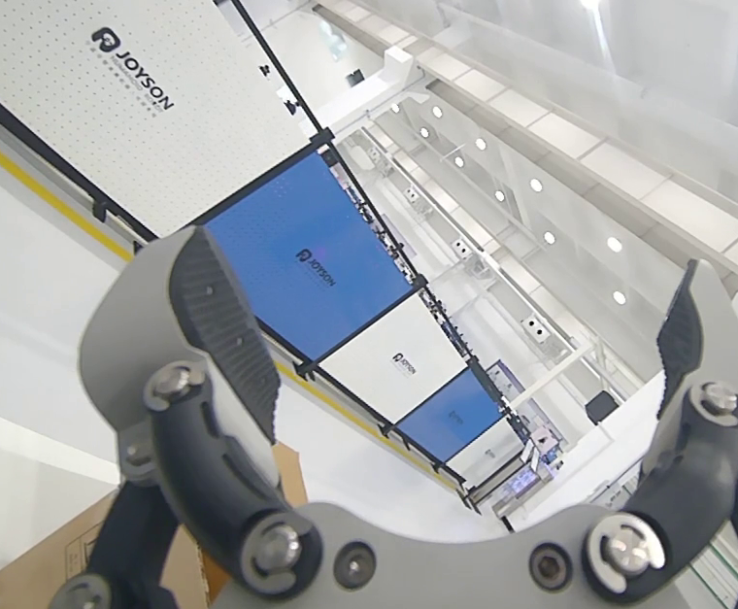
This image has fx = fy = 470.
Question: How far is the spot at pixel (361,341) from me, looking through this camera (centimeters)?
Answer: The depth is 374.9 centimeters.

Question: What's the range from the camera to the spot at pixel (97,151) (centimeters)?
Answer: I'd estimate 219.9 centimeters.

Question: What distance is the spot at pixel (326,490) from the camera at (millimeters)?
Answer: Looks like 2908 millimeters.

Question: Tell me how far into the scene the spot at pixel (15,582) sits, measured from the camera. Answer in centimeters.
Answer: 38.1 centimeters, roughly.

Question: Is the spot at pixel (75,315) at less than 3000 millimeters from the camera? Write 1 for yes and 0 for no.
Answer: 1

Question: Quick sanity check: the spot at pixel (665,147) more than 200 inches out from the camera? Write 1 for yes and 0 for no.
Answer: 1

